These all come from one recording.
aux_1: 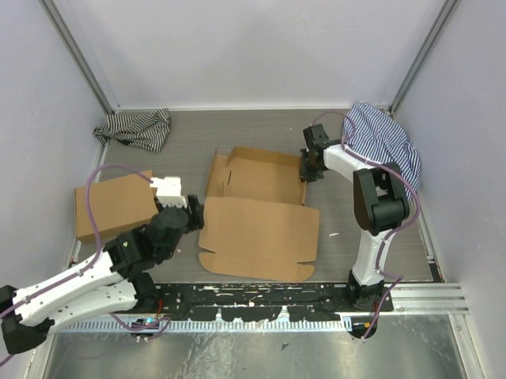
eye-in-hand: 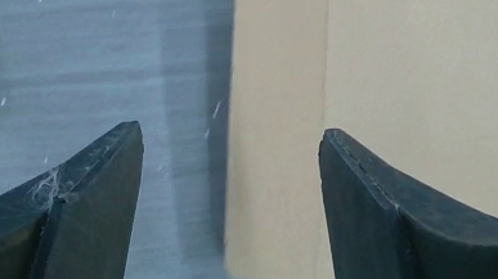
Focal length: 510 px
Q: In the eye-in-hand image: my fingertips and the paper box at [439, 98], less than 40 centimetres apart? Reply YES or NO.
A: YES
